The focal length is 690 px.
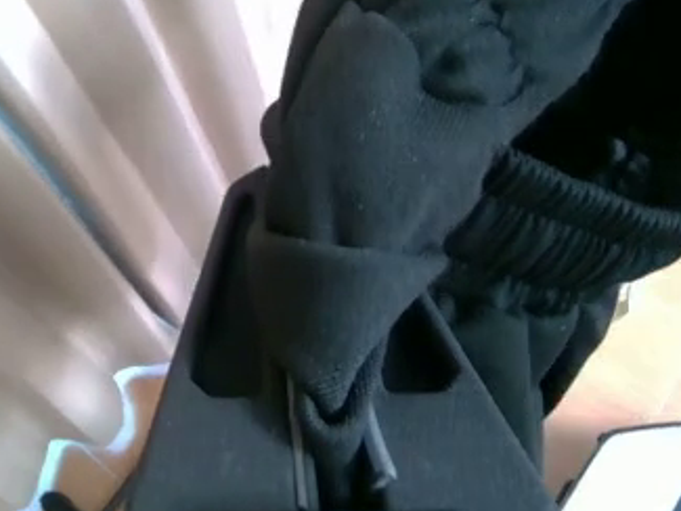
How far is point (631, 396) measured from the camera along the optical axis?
126.5 centimetres

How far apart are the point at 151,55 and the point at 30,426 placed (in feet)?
2.288

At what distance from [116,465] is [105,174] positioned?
23.97 inches

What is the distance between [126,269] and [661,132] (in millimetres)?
958

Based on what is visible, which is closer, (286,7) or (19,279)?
(19,279)

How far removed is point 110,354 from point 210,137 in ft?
1.473

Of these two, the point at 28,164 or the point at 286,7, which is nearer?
the point at 28,164

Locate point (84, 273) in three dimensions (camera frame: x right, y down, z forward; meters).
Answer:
(-0.395, 0.028, 1.013)

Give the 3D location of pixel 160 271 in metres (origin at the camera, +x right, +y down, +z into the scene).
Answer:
(-0.317, 0.027, 1.166)

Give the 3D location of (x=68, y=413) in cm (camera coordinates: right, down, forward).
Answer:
(-45.9, 26.6, 111.0)

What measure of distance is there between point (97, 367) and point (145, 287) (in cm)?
21.1

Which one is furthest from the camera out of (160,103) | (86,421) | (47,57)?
(86,421)

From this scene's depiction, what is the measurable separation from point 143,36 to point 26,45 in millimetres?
151

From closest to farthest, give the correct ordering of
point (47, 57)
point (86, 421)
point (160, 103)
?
point (47, 57) < point (160, 103) < point (86, 421)

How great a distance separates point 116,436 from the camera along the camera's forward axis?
129.0cm

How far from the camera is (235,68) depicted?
1116 mm

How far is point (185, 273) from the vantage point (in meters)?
1.296

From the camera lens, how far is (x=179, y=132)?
1.026 metres

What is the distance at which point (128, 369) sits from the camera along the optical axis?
133.1 cm

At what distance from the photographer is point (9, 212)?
33.64 inches

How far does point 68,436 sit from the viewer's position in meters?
1.216

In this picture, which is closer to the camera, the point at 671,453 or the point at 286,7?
the point at 671,453

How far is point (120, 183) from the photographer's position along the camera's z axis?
1013mm
